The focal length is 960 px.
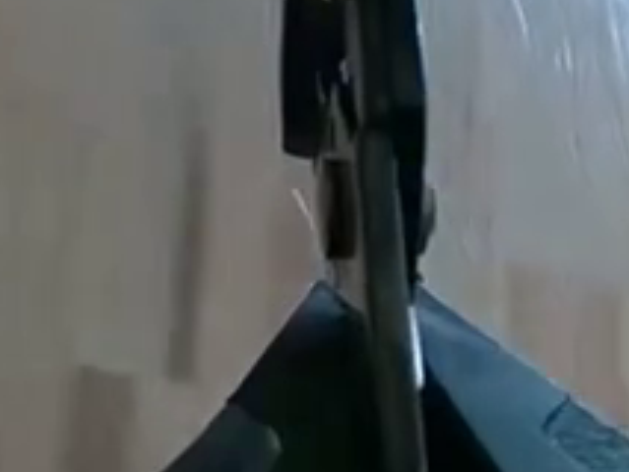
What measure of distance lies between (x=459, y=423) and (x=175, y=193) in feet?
0.32

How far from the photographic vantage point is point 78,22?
0.526 feet

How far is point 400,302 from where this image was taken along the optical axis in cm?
8.1

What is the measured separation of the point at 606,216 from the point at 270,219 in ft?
0.29

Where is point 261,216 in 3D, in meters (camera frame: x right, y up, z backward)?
(-0.010, 0.004, -0.168)

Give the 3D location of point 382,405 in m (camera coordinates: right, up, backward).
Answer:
(0.005, -0.013, -0.078)

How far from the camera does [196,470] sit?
65 millimetres

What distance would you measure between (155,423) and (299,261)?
1.58 inches

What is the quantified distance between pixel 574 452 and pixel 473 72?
0.15 m

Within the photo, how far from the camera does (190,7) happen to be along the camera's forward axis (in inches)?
6.90

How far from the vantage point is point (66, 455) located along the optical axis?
0.14 metres

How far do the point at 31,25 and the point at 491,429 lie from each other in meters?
0.12

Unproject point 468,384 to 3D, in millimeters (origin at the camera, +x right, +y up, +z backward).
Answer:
(12, -12, -79)

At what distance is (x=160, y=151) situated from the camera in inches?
6.34

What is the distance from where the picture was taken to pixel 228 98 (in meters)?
0.17

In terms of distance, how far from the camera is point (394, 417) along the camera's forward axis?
0.08 metres

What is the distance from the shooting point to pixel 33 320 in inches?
5.50
